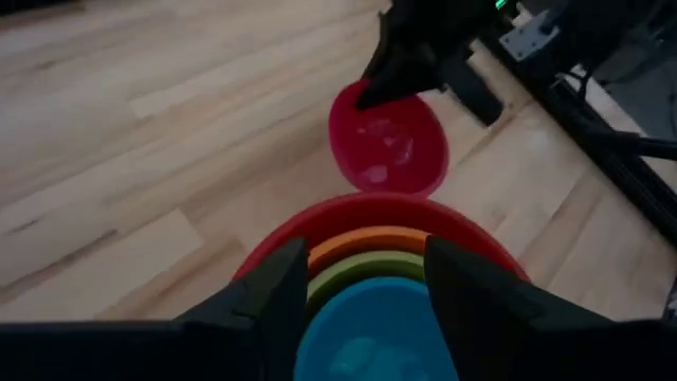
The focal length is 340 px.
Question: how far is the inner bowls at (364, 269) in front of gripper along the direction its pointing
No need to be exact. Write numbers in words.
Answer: thirteen centimetres

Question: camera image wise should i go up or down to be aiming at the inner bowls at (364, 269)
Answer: down

